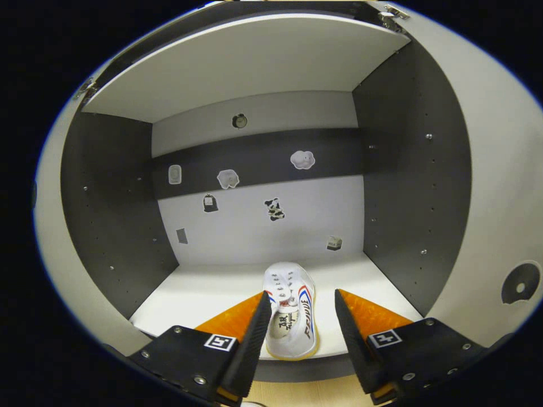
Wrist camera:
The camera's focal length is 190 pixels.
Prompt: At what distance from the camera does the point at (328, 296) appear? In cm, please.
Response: The point at (328, 296) sits about 28.9cm away.

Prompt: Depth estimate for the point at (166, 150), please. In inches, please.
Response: The point at (166, 150) sits about 14.4in away.

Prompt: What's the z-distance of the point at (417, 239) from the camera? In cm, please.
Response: That's 18.5cm.

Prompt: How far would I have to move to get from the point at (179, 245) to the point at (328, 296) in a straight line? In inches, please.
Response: My estimate is 15.3in.

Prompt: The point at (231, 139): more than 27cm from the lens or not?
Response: Yes.

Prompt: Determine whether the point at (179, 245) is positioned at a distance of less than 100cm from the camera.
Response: Yes.

